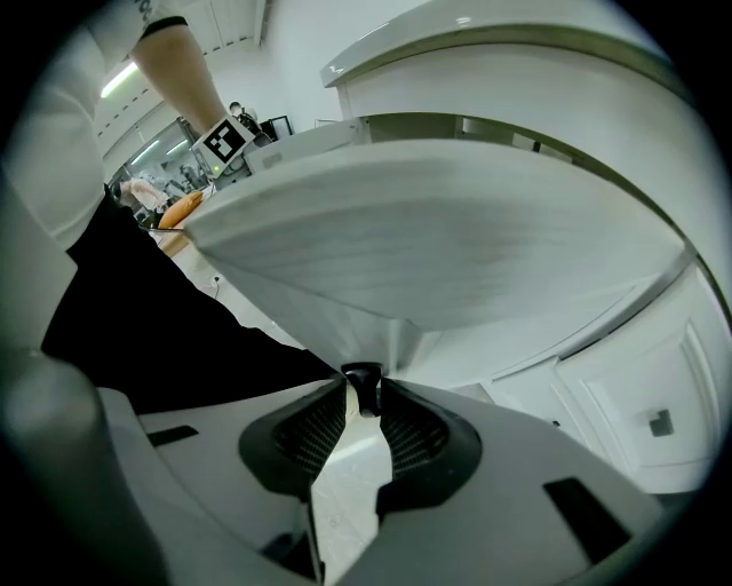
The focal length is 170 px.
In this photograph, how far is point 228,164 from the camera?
0.198m
